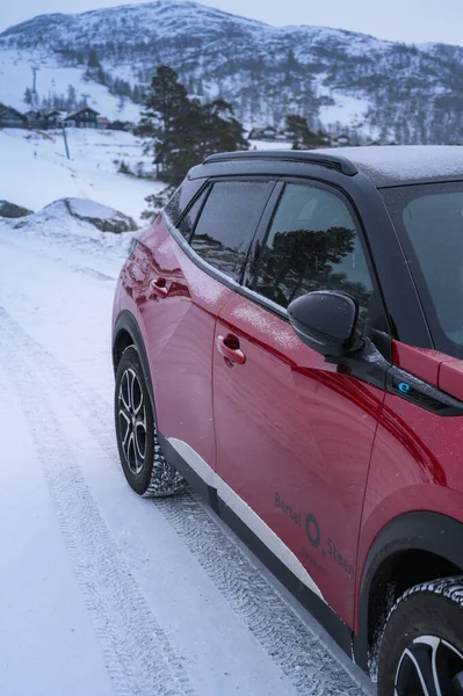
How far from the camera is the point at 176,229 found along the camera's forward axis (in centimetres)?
352

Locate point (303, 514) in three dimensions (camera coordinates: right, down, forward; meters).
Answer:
(0.22, 0.52, 2.14)

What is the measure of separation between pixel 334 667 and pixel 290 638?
0.22 metres

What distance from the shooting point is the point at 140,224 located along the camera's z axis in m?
24.1

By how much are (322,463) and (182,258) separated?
61.0 inches

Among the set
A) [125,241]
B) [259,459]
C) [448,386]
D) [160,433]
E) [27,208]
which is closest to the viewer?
[448,386]

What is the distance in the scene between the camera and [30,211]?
20.5 m

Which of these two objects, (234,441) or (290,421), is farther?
(234,441)

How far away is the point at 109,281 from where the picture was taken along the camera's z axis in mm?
9617

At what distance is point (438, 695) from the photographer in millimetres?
1600

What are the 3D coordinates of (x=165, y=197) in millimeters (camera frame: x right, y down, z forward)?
(-2604, -5915, 27062)

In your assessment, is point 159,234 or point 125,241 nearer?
point 159,234

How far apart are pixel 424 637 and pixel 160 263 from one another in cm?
232

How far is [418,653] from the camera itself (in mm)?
1633

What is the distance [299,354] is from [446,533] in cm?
77

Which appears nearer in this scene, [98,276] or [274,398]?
[274,398]

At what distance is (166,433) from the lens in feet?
10.8

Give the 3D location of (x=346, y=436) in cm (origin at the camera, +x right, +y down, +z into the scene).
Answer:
(32, 25, 191)

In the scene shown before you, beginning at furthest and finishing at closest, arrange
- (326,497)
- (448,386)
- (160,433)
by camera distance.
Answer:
(160,433) → (326,497) → (448,386)

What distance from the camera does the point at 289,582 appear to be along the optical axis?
234 cm

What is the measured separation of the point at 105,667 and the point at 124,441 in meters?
1.58

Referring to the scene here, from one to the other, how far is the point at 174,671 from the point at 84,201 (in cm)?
1658

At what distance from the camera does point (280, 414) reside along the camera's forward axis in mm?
2229
